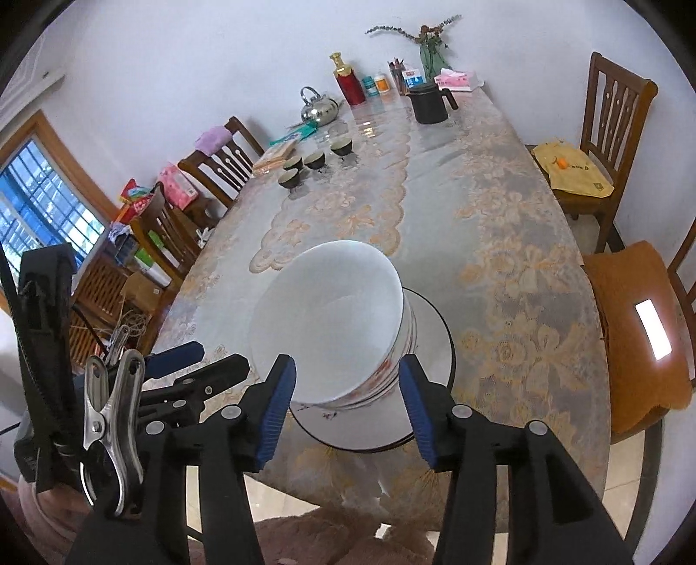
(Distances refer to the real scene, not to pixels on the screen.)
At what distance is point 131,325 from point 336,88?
1.961m

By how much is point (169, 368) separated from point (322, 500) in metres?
0.207

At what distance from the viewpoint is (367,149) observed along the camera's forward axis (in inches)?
24.18

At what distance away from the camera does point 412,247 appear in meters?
0.375

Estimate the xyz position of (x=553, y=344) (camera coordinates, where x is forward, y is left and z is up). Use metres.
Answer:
(0.222, -0.219, -0.057)

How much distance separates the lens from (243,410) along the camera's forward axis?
0.080m

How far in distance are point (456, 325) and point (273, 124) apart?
1.425 m

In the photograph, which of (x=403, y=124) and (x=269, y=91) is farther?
(x=269, y=91)

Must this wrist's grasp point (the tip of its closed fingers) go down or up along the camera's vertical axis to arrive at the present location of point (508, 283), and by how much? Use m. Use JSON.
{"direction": "up", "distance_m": 0.046}

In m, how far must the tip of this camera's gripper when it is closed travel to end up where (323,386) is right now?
0.050

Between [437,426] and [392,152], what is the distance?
0.613 m

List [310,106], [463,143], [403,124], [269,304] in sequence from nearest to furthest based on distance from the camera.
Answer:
[269,304], [463,143], [403,124], [310,106]

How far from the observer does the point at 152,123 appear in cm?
115.7

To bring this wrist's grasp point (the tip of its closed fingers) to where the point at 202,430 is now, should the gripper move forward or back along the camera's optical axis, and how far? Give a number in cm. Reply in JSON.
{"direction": "back", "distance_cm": 6.0}

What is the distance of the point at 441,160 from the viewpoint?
0.472m

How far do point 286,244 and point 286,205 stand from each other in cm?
14.8

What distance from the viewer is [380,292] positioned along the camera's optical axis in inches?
7.37

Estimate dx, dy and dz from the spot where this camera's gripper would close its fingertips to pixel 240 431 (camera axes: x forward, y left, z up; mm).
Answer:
(-57, 36, -8)

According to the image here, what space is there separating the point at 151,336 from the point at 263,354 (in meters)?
1.779

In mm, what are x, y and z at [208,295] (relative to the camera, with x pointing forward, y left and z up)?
(517, 301, -9)

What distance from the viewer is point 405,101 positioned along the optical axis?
77.1 cm

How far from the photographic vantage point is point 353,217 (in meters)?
0.467

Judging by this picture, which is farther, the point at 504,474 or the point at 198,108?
the point at 198,108

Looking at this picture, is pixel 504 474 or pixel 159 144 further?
pixel 159 144

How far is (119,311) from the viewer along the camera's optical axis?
1.363 metres

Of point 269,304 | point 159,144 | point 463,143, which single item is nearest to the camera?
point 269,304

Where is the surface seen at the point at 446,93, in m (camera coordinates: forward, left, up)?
(0.538, -0.262, 0.534)
